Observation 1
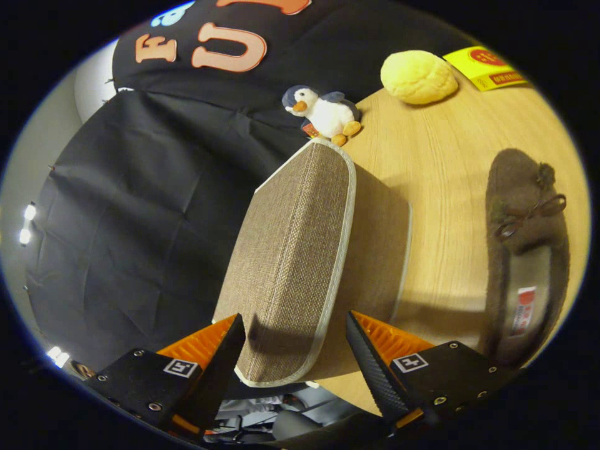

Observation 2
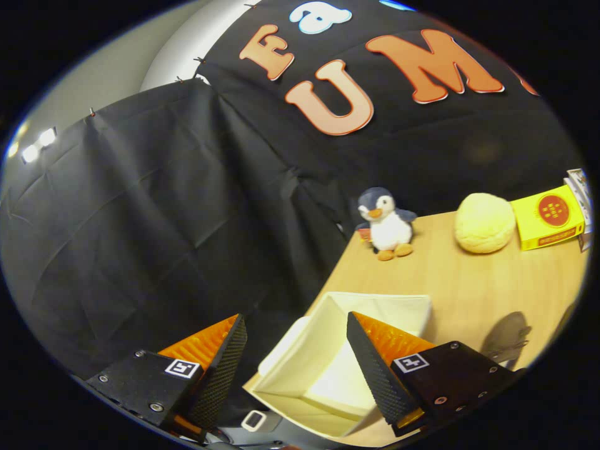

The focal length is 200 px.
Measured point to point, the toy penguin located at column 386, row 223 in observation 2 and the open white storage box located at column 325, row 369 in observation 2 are 18.1 in apart.
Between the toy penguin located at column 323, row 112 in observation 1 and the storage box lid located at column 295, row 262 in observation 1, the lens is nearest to the storage box lid.
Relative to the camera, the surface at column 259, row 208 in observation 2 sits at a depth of 37.3 in.
